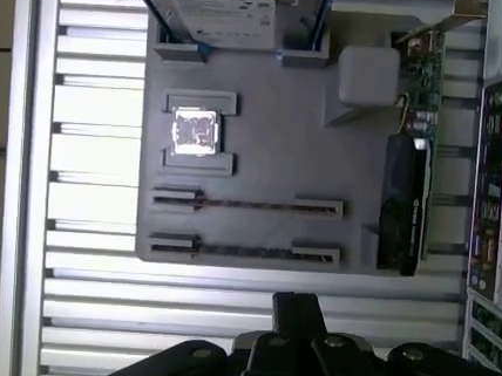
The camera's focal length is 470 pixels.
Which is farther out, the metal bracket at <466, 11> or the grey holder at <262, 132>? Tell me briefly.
The grey holder lies farther out.

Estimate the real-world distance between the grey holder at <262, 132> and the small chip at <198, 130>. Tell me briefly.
Roughly 4.9 cm.

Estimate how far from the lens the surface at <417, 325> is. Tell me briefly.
Its depth is about 37.4 cm.

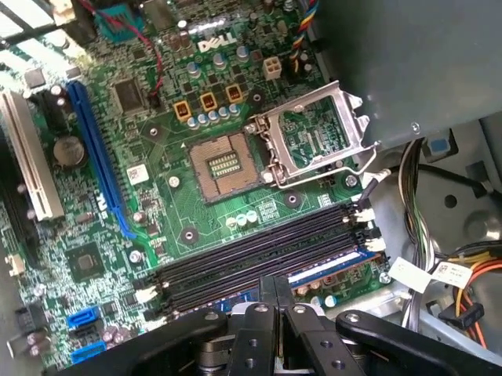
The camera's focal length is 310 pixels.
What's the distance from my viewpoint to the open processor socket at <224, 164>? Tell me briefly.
That's 21.2 cm.

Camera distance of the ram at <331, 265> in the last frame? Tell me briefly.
Depth: 18.7 cm.

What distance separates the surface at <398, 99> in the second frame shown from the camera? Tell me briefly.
Approximately 15.7 cm.

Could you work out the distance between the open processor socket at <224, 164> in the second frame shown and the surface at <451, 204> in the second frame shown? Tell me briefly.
That's roughly 17.1 cm.

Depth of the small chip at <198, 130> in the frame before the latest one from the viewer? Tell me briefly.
About 35.2 cm.

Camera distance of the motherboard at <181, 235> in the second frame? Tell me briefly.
21.0 cm or so.

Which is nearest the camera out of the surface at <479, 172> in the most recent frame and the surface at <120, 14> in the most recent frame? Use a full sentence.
That would be the surface at <120, 14> in the most recent frame.

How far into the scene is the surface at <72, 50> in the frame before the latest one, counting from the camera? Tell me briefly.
The depth is 37.1 cm.

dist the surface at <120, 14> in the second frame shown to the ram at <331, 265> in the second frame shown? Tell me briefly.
It's about 20.0 cm.

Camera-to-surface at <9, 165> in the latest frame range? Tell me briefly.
20.2 cm from the camera.

